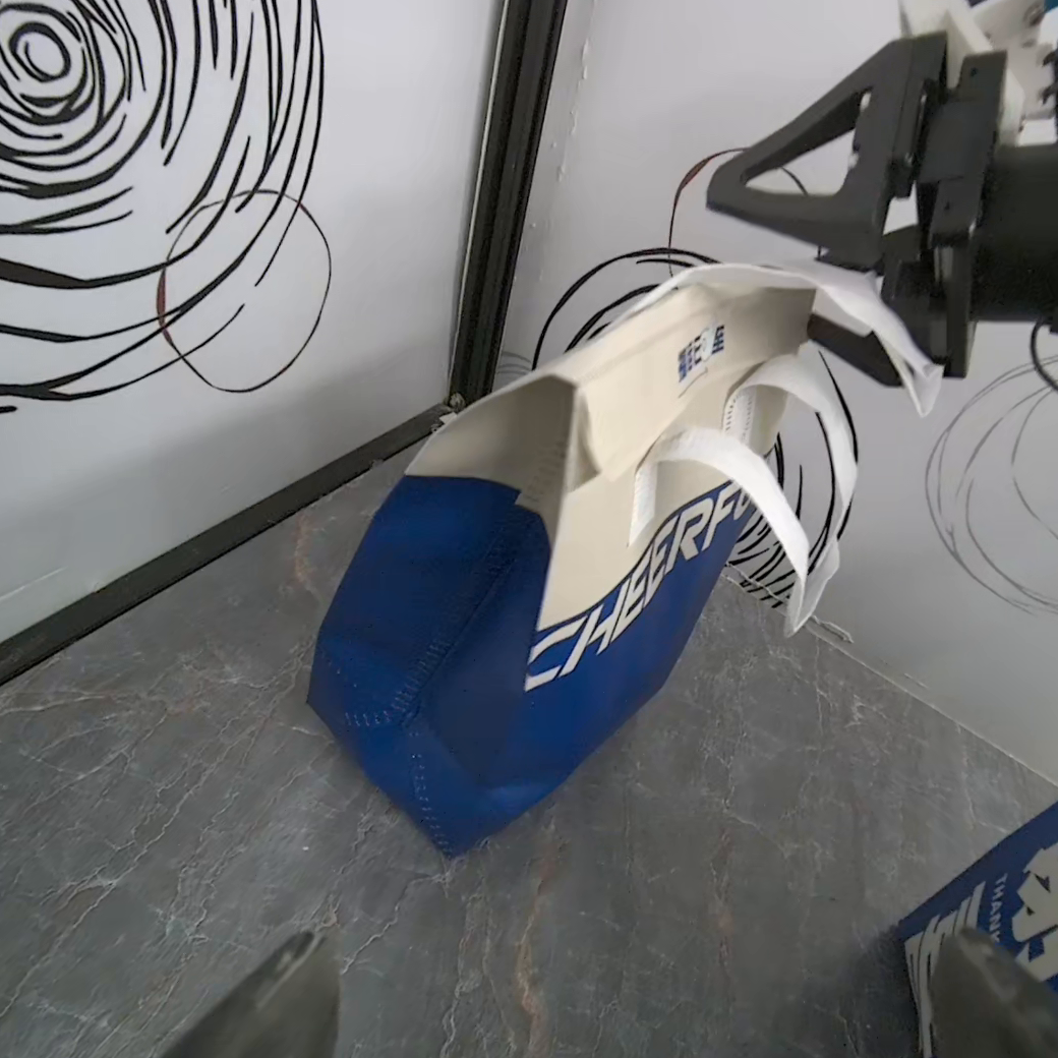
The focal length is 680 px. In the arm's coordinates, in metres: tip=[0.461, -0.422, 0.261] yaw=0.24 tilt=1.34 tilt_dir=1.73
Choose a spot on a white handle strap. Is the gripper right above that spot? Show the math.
White handle strap: at (874, 318)
Where the gripper would land: below the image
Error right in the image ~ 0.091 m
Error up in the image ~ 0.220 m
Image right, in the arm's axes = (cos(yaw), sin(yaw)) = (cos(0.24), sin(0.24)) = (0.971, 0.238)
Image up, in the arm's axes = (-sin(yaw), cos(yaw)) = (-0.238, 0.971)
Move = error right * image right + error up * image up = 0.091 * (0.971, 0.238) + 0.220 * (-0.238, 0.971) = (0.036, 0.235) m
New position = tip + move = (0.461, -0.422) + (0.036, 0.235) = (0.497, -0.187) m
Length of the move = sqrt(0.036**2 + 0.235**2) = 0.238 m
Lined up (within 0.02 m)? 0.238 >= 0.02, so no
